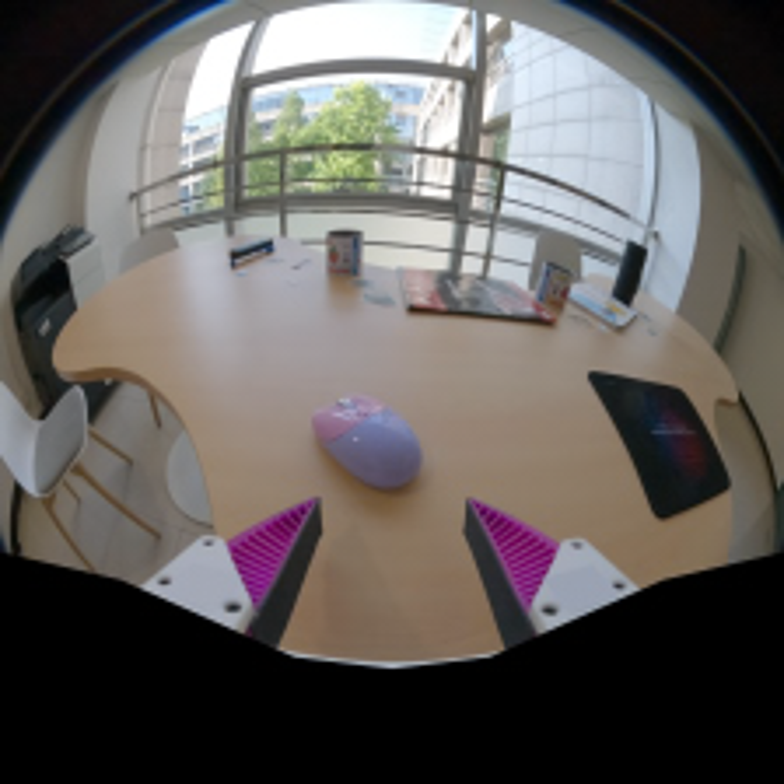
Length of the small purple-grey mouse (longest side)?
A) 14 cm B) 44 cm C) 8 cm D) 25 cm
-> C) 8 cm
More than 8 cm wide: is that true of the small purple-grey mouse?
A) Yes B) No
-> B) No
depth from camera for the small purple-grey mouse
A) 23 cm B) 14 cm
-> A) 23 cm
